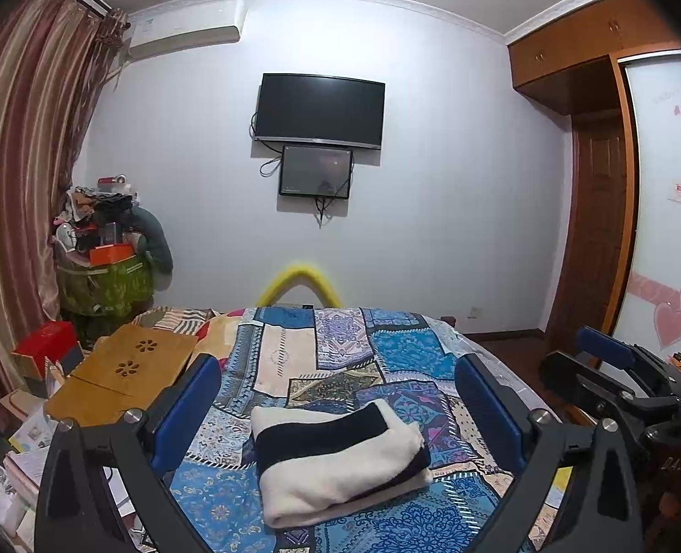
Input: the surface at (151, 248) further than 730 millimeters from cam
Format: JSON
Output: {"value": true}
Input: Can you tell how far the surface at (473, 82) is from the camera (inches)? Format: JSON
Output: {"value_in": 58.7}
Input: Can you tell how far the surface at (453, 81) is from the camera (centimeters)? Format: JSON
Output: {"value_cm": 148.2}
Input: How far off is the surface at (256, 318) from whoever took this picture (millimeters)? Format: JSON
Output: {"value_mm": 906}
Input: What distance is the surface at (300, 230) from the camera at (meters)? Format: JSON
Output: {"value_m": 1.649}
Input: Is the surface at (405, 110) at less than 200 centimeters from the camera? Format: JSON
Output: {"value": true}
